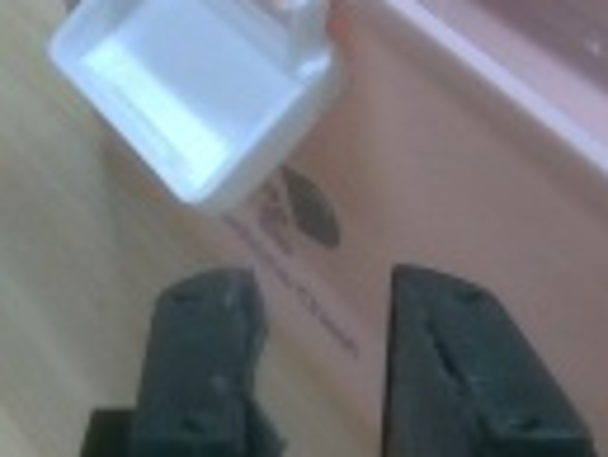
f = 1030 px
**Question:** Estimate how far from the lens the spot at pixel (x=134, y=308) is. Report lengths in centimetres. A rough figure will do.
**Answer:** around 26 centimetres

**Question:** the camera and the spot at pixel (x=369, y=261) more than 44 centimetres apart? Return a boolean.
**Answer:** false

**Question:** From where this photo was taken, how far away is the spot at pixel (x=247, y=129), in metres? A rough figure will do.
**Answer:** around 0.15 metres

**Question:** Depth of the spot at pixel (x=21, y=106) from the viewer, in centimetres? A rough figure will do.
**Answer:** around 31 centimetres

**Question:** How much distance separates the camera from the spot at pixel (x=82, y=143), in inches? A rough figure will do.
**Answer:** around 12 inches

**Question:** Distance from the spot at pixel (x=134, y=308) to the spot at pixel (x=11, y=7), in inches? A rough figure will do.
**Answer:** around 5 inches

